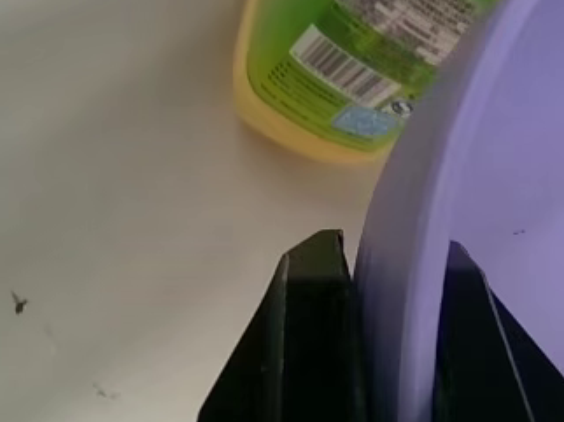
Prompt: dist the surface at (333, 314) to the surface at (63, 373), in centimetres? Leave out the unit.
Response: 17.8

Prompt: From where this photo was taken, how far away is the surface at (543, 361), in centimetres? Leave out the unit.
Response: 6.6

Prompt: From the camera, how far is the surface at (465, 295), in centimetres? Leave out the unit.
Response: 7.1

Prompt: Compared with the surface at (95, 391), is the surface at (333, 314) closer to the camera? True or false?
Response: True

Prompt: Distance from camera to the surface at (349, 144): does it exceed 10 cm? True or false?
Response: True

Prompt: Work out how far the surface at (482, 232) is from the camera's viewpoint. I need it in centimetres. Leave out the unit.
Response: 11.6

